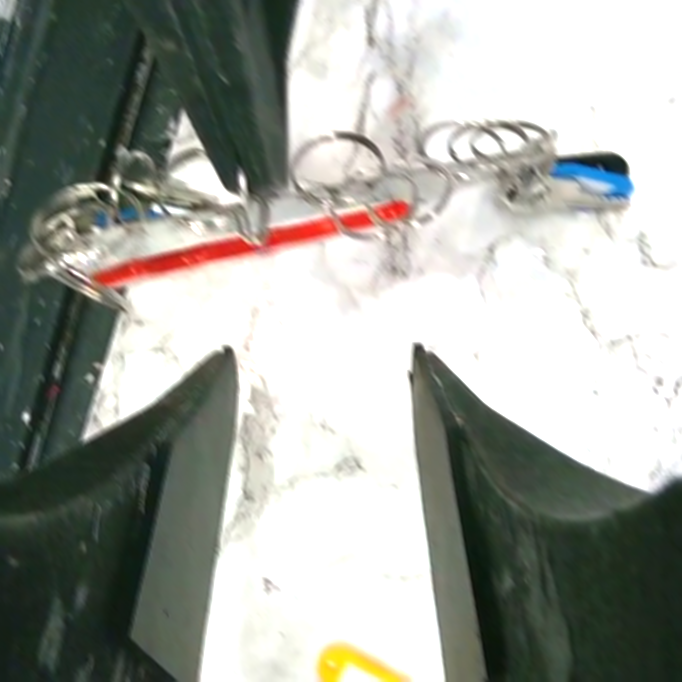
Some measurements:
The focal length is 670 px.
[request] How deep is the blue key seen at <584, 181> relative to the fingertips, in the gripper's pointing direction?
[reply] about 11.3 cm
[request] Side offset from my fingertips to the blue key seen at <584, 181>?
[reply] 9.8 cm to the right
